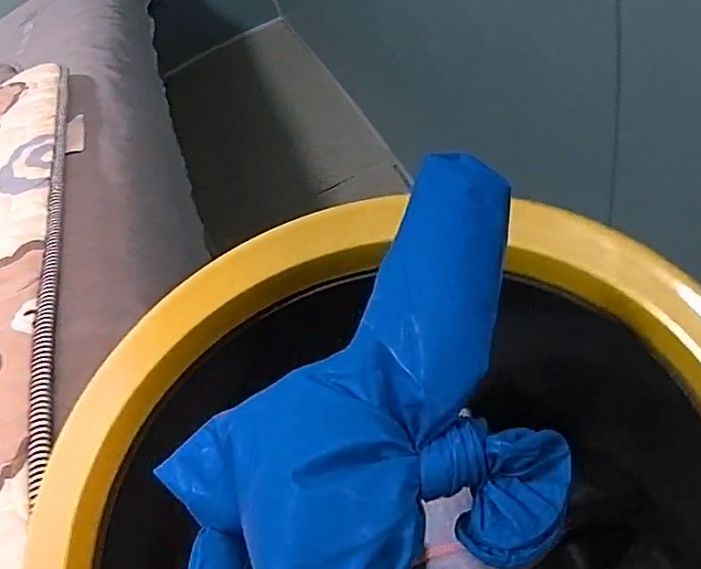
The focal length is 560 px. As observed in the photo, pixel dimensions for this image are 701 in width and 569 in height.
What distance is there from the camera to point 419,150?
0.855 m

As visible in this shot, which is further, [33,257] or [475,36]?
[475,36]

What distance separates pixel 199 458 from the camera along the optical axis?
4.52 inches

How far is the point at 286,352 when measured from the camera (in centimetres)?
23.7

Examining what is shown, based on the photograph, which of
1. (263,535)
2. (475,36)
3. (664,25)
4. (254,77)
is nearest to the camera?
(263,535)

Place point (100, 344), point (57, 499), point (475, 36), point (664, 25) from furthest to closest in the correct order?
point (475, 36), point (100, 344), point (664, 25), point (57, 499)

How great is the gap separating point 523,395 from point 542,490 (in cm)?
12.5

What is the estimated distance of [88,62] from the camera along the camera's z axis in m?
0.682

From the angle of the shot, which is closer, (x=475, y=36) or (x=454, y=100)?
(x=475, y=36)

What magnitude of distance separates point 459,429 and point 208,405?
0.151 metres

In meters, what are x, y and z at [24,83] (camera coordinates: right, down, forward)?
(-0.384, -0.267, 0.575)

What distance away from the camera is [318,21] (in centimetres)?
111.7

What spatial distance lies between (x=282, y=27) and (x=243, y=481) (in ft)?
5.574

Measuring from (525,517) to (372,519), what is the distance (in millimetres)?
31

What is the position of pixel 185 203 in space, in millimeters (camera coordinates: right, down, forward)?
(-185, -98, 623)

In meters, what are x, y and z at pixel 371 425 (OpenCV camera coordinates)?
(0.004, 0.025, 0.097)

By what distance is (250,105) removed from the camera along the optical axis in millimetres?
1348

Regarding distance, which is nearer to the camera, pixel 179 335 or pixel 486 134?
pixel 179 335

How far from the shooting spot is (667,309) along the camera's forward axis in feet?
0.544

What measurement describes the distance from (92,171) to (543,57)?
38.6 cm

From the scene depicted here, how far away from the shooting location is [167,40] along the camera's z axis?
61.11 inches

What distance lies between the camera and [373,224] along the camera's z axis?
0.217m

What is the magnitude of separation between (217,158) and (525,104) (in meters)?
0.954
